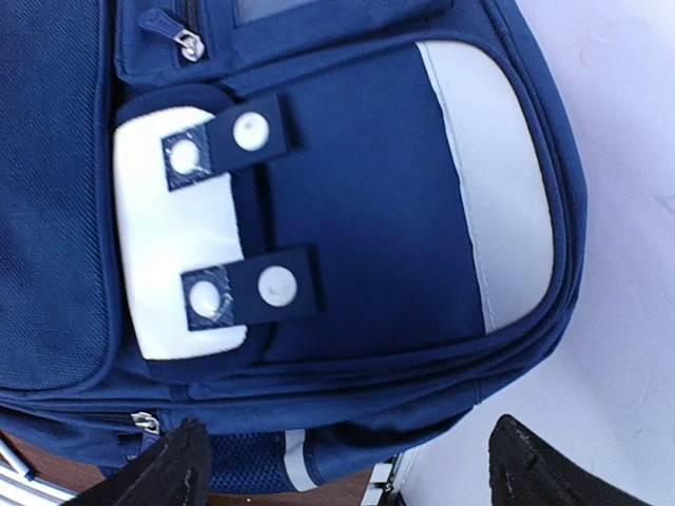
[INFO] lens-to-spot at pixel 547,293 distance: 12.1 centimetres.
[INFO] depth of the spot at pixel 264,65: 13.9 centimetres.
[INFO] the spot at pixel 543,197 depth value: 11.9 centimetres.
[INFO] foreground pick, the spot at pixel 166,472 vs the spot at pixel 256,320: The spot at pixel 166,472.
